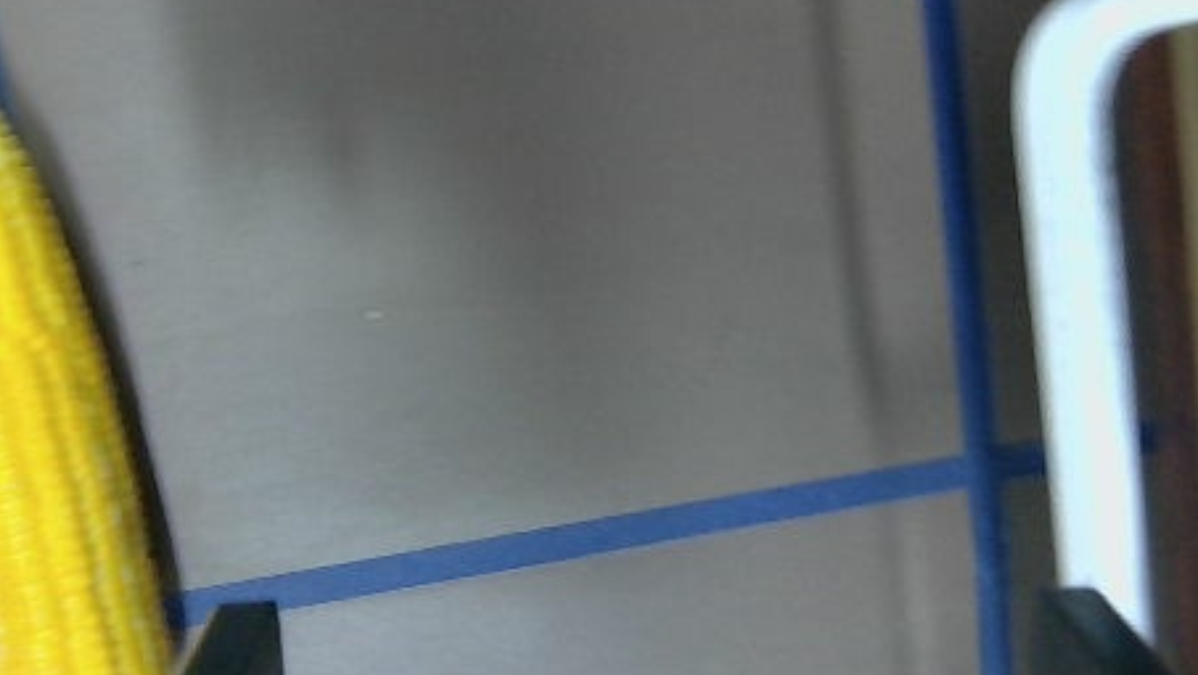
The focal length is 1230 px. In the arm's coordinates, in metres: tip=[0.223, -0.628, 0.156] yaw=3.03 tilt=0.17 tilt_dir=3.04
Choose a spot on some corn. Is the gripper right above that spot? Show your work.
Corn: at (11, 488)
Where the gripper would land: (499, 334)
Gap right in the image ≈ -0.113 m
Gap up in the image ≈ -0.020 m
Image right, in the arm's axes = (cos(yaw), sin(yaw)) = (cos(3.03), sin(3.03)) = (-0.994, 0.111)
Image up, in the arm's axes = (-sin(yaw), cos(yaw)) = (-0.111, -0.994)
Move = gap right × image right + gap up × image up = -0.113 × (-0.994, 0.111) + (-0.020) × (-0.111, -0.994) = (0.115, 0.007) m
Goal = tip + move = (0.223, -0.628) + (0.115, 0.007) = (0.338, -0.621) m
Length of the move = √(0.115² + 0.007²) = 0.115 m
Lined up (within 0.02 m)? 0.115 ≥ 0.02, so no
